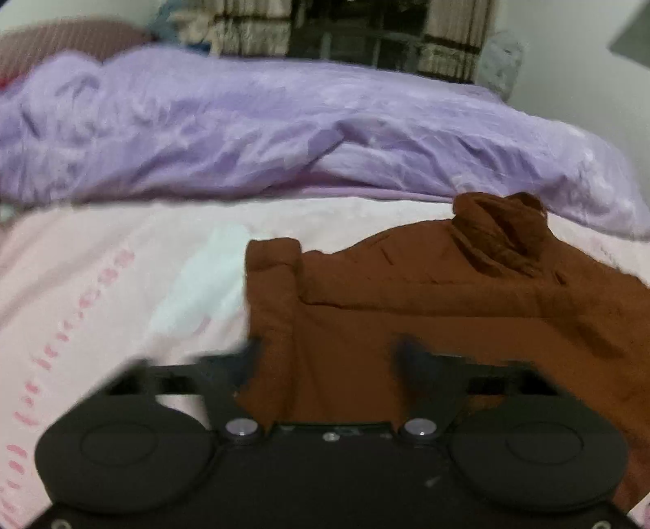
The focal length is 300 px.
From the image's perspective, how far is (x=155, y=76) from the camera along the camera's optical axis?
0.819 metres

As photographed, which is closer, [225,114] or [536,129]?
[225,114]

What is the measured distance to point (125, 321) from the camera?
20.8cm

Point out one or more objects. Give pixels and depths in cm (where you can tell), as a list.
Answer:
- brown garment [406,285]
- lilac duvet [284,130]: 38.2 cm
- pink bedsheet [100,260]: 25.5 cm

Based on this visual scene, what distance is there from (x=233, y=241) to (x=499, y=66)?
2.458 metres

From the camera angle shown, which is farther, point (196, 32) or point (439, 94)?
point (196, 32)

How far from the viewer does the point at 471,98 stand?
1.859 ft

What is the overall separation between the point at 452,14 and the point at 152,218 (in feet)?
8.231

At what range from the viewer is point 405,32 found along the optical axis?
7.871 ft

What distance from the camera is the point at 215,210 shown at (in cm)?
33.1

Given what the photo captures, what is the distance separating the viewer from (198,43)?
1.539m

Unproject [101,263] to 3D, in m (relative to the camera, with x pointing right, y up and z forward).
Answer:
(-0.229, 0.001, 0.252)

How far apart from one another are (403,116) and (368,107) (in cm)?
7.8

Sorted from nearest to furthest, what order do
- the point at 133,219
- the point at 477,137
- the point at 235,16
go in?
the point at 133,219, the point at 477,137, the point at 235,16

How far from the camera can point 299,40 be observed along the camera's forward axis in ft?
8.147

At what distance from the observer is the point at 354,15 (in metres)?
2.300

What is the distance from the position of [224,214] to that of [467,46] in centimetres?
248.0

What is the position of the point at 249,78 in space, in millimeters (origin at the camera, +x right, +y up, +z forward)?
(-161, 390, 542)
